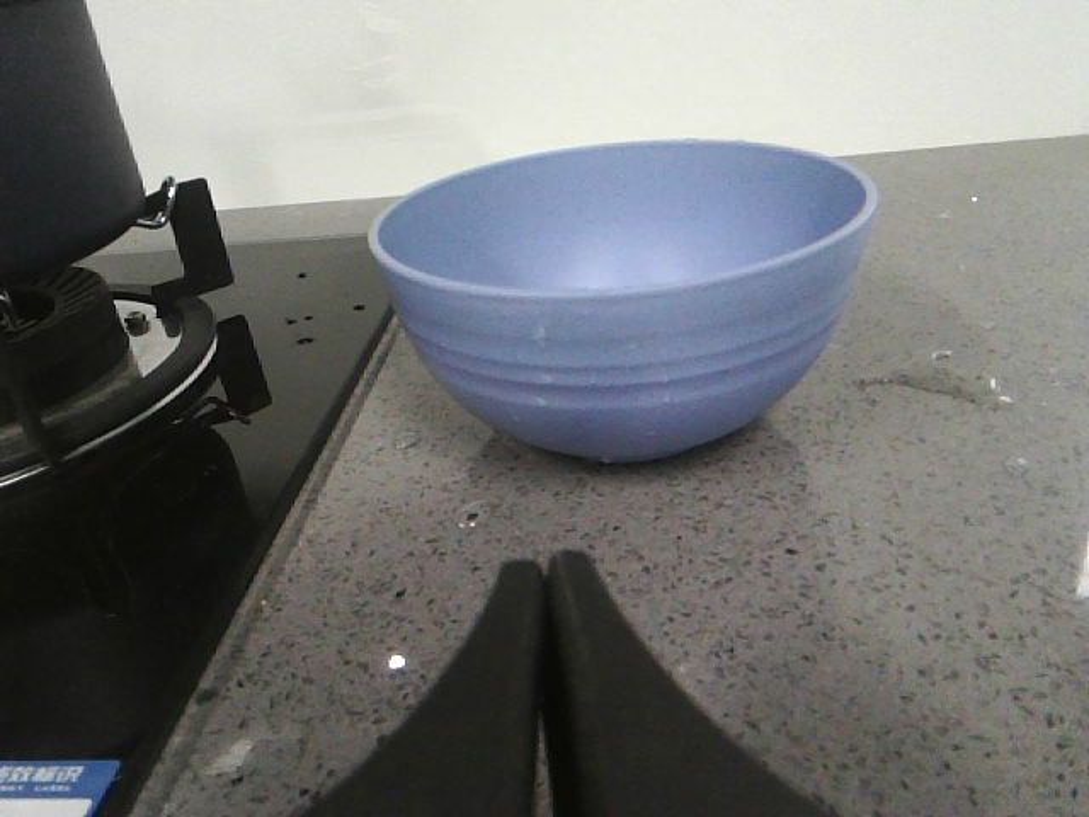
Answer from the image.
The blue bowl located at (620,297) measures 12.1 cm across.
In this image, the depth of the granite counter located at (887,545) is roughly 21.7 cm.
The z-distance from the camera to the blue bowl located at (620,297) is 19.0 cm.
